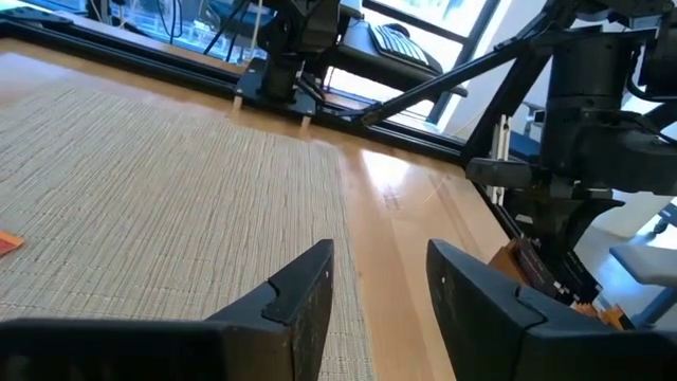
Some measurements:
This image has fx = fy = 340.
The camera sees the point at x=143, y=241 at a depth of 27.6 centimetres.
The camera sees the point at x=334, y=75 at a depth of 90.0 centimetres.
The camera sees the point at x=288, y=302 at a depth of 6.5 centimetres.
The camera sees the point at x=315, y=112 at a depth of 55.0 centimetres.
